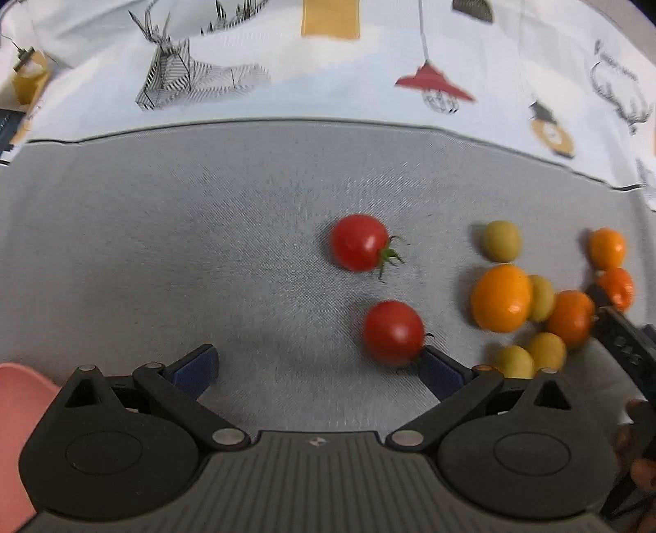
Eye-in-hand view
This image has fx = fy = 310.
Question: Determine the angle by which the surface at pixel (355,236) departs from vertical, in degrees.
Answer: 63 degrees

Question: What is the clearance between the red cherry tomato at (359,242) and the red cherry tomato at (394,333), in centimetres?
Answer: 1.8 centimeters

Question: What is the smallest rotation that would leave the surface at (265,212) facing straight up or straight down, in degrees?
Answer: 0 degrees

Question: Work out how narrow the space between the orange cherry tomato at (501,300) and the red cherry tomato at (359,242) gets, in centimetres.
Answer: 4.5 centimeters

